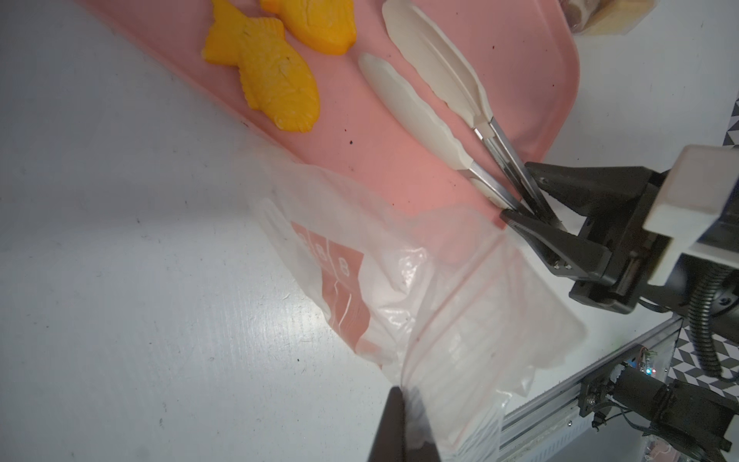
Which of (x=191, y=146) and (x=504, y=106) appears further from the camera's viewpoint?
(x=504, y=106)

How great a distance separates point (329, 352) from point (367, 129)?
156 millimetres

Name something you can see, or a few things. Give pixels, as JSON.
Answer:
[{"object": "clear resealable bag", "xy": [459, 303]}]

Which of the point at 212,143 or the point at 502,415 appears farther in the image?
the point at 502,415

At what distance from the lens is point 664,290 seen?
0.606 feet

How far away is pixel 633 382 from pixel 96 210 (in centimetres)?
64.0

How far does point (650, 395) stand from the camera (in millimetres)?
385

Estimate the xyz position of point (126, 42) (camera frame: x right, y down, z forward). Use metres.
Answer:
(-0.119, -0.086, 0.118)

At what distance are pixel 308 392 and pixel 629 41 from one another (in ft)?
1.501

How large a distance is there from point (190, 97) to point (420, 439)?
6.82 inches

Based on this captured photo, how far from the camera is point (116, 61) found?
11.8 centimetres

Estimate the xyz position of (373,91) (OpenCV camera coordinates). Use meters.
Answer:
(-0.008, -0.093, 0.168)

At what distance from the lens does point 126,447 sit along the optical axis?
5.97 inches

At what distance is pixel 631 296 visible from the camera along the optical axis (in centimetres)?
17.9

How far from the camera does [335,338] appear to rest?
0.662ft

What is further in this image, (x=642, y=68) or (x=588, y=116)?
(x=642, y=68)

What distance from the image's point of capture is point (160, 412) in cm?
15.6

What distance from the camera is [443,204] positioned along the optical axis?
0.212m
